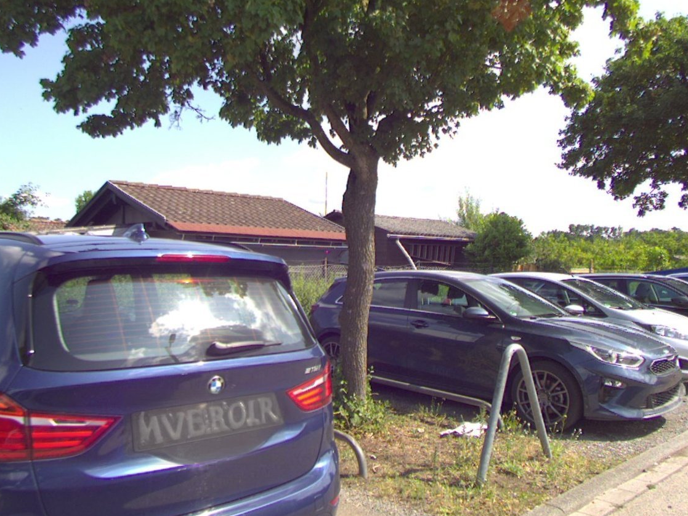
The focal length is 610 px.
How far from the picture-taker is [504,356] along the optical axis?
20.2ft

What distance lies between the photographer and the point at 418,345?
22.4 feet

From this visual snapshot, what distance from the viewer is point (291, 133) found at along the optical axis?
19.3 ft

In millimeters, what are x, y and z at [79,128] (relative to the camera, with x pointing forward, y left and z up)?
(5248, 2351, 1108)

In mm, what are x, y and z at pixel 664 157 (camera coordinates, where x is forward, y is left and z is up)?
(17031, -8425, 2557)

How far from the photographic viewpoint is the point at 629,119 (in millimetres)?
15171

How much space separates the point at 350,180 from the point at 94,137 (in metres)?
2.33

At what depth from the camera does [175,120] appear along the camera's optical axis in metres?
6.25

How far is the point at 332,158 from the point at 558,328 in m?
2.66

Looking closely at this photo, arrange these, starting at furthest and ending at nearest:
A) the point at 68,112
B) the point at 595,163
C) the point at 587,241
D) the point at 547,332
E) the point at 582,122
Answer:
the point at 587,241 > the point at 582,122 > the point at 595,163 > the point at 547,332 > the point at 68,112

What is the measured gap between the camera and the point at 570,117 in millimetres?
18316

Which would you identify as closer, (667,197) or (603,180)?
(603,180)

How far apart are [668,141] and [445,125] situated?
1444cm

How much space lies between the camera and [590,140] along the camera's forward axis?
1746cm

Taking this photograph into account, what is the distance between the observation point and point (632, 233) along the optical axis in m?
38.8

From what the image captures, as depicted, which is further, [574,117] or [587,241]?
[587,241]

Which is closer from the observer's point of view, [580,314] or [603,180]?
[580,314]

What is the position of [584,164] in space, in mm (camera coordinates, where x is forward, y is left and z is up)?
(19026, -7121, 2686)

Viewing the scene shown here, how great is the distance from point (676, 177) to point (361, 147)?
16.1 metres

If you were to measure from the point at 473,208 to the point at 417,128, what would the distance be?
49.1m

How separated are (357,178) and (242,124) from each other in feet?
5.84

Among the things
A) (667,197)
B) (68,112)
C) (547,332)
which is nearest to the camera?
(68,112)

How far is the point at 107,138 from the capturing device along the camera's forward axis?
18.2 ft
